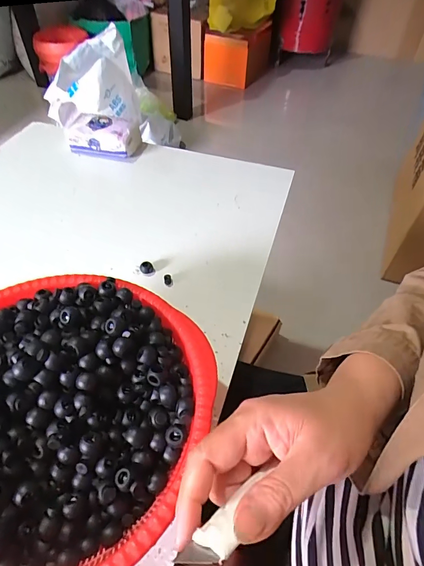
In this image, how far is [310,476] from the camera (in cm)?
18.0

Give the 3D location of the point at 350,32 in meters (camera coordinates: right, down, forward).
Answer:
(0.637, -1.146, 1.644)

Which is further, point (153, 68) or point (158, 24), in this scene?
point (153, 68)

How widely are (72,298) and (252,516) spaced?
8.62 inches

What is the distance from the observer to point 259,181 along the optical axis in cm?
63.9

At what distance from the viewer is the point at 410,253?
3.206 feet

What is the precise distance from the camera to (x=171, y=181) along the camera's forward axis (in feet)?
2.113

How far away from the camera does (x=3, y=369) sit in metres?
0.259

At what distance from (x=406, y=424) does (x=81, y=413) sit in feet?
0.674

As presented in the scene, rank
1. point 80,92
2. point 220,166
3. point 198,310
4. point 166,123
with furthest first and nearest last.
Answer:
point 166,123, point 80,92, point 220,166, point 198,310

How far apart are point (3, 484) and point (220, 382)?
19.2cm

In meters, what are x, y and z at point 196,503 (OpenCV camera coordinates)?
(-0.008, 0.111, 0.181)

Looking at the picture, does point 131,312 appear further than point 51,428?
Yes

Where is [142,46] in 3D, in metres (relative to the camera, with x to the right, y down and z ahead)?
(-0.414, -1.405, 2.132)

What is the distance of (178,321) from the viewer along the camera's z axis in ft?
0.993

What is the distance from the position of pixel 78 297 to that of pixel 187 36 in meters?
1.932

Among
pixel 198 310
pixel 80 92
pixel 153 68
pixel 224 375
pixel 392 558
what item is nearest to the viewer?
pixel 392 558

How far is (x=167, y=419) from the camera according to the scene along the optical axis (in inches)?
10.43

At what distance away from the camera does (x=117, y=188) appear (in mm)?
679

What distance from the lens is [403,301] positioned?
0.988ft

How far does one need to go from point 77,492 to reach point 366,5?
2.106 m

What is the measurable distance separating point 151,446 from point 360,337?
0.598ft

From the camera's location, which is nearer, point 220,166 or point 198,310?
point 198,310
